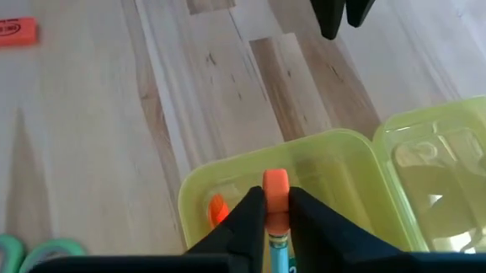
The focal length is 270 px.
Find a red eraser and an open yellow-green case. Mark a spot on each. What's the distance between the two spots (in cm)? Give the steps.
Red eraser: pixel (3, 30), depth ≈ 22.4 cm
Open yellow-green case: pixel (333, 168), depth ≈ 22.5 cm
Gap across the image ≈ 29.5 cm
Depth gap = 22.5 - 22.4 = 0.1 cm
Total distance = sqrt(gap across the image^2 + depth gap^2) = sqrt(29.5^2 + 0.1^2) = 29.5 cm
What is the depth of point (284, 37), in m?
0.257
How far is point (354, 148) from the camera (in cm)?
23.2
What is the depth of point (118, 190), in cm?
20.4
